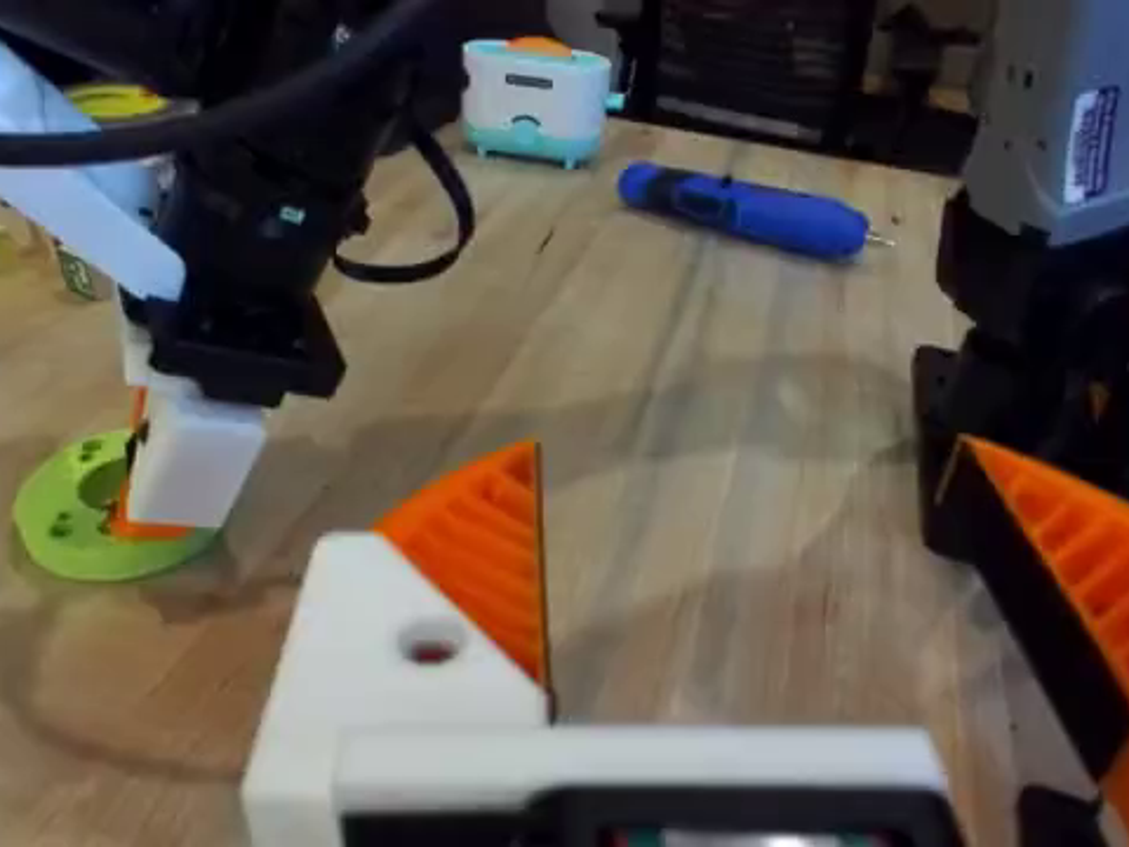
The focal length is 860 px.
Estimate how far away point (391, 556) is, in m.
0.148
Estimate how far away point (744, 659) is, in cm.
35.8
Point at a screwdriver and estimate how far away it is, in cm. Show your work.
Location: (800, 222)
Opposite edges: (620, 186), (890, 241)
Apparent span = sqrt((890 - 620)^2 + (241 - 186)^2) = 276 px
Physical span ≈ 23.6 cm
Depth = focal length * physical span / apparent span = 860 * 23.6 / 276 = 73.5 cm
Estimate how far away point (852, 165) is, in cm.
88.2
